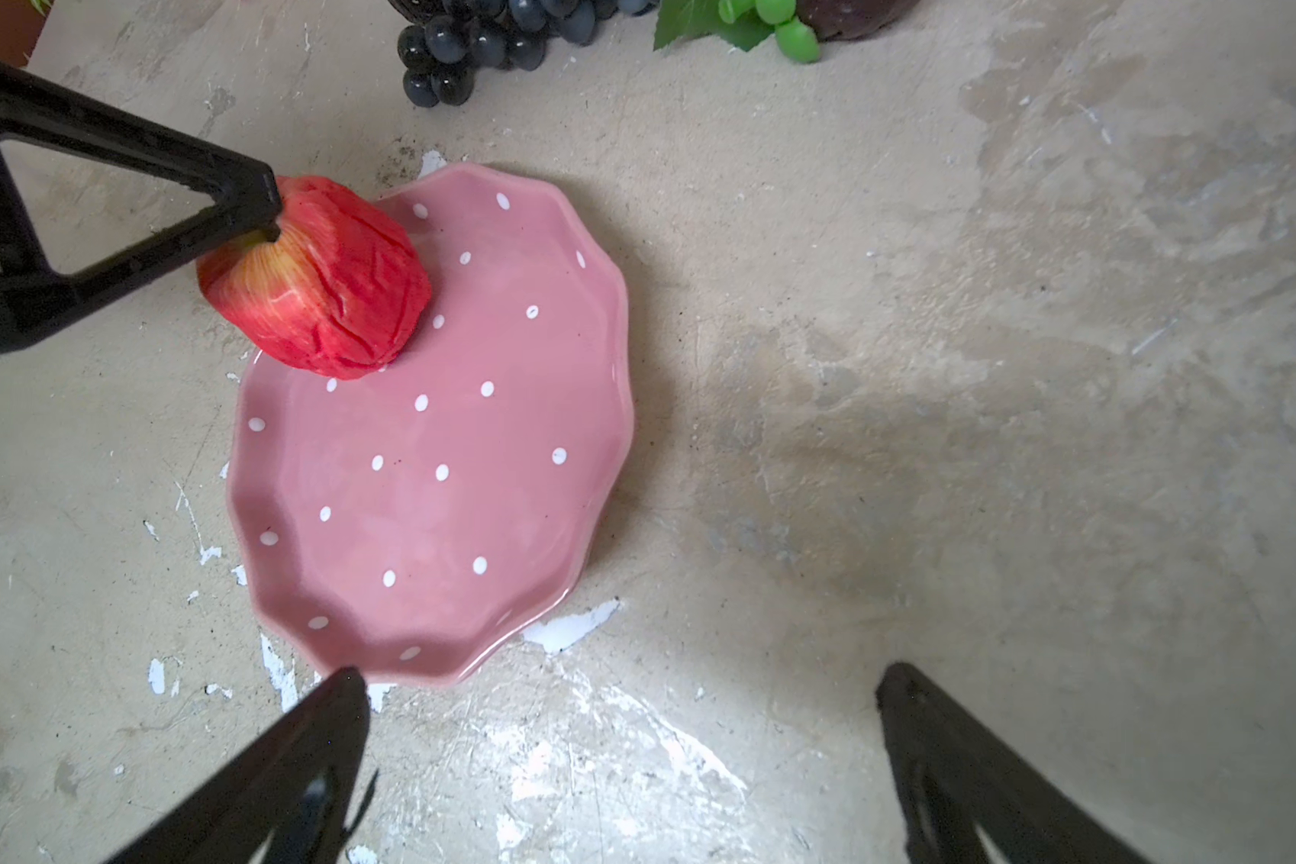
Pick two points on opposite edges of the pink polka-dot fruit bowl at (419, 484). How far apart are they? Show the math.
Actual size: about 18.5 cm
Edges: (287, 639), (593, 239)
Size in the image = sqrt((593 - 287)^2 + (639 - 239)^2) = 504 px
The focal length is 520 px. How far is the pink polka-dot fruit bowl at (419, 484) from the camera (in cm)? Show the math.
Depth = focal length * actual size / size in the image = 520 * 18.5 / 504 = 19.1 cm
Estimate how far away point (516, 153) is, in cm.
24.7
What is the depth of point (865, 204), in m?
0.181
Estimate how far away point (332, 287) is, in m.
0.180
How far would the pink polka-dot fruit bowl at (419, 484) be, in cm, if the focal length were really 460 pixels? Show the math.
Depth = focal length * actual size / size in the image = 460 * 18.5 / 504 = 16.9 cm
